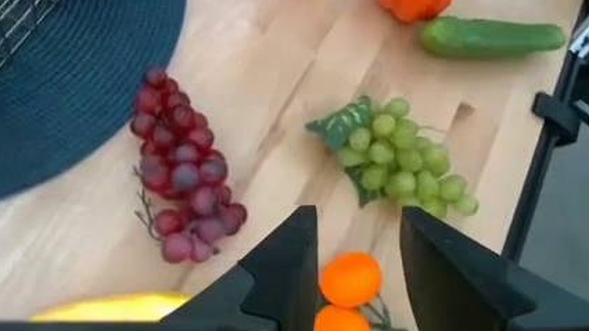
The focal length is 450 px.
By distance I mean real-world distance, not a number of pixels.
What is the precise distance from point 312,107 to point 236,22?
0.097 meters

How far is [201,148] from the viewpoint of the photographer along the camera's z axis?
1.002 ft

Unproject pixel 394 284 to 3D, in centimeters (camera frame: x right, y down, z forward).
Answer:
(8.1, 9.6, 36.2)

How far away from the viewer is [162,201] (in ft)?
1.082

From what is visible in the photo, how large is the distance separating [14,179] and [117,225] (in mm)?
72

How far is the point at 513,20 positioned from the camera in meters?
0.464

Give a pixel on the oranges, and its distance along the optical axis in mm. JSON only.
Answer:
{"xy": [347, 302], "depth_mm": 305}

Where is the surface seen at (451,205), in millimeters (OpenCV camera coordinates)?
(125, 32, 353)

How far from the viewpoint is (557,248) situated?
1.364m

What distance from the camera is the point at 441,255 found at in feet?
0.250

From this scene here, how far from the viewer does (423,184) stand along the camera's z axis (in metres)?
0.343

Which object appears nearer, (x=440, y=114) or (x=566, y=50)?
(x=440, y=114)

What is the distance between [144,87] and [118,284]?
0.448 feet

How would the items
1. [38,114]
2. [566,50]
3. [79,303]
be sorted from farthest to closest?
1. [566,50]
2. [38,114]
3. [79,303]

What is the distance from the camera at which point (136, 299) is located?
0.936ft

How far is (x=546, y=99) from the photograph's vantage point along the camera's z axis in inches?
17.35

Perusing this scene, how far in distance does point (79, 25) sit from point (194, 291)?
0.711ft

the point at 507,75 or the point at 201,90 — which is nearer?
the point at 201,90
